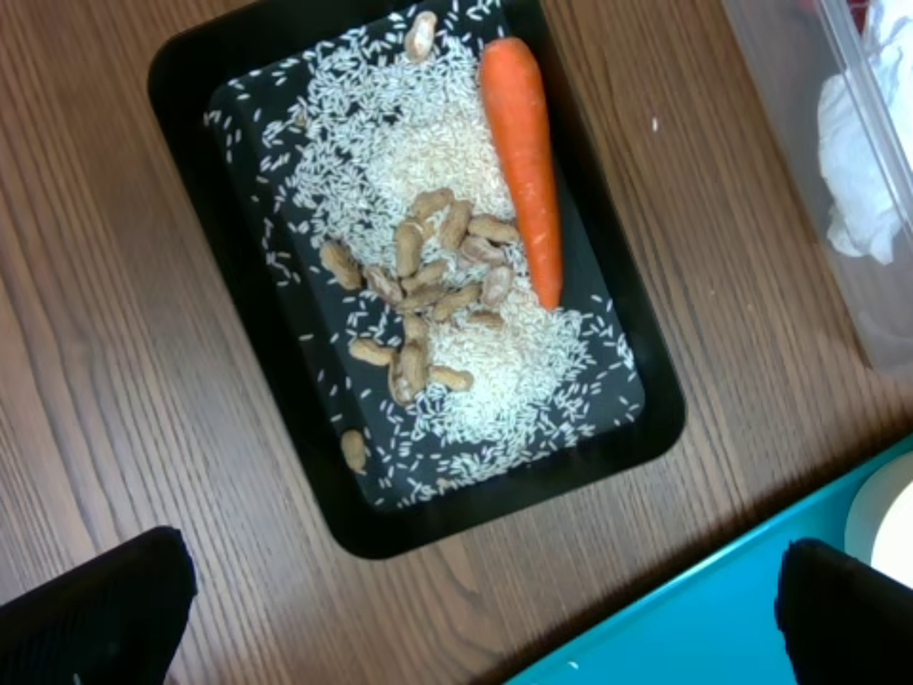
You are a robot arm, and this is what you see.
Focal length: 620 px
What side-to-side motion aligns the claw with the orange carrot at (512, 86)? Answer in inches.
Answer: I need to move sideways to line up with the orange carrot at (512, 86), and the move is 0.5 inches to the right.
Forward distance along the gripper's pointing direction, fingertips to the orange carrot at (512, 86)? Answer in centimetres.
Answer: Only counting the approach direction, the orange carrot at (512, 86) is forward of the fingertip plane by 24.7 centimetres.
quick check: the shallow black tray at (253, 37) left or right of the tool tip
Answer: The side of the gripper that the shallow black tray at (253, 37) is on is the left.
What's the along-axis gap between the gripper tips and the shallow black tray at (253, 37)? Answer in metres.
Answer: The approach depth from the fingertips to the shallow black tray at (253, 37) is about 0.269 metres.
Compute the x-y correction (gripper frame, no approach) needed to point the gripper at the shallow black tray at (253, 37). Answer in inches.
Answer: To line the gripper up with the shallow black tray at (253, 37) in its own frame, it should move 4.5 inches to the left and 3.0 inches up.
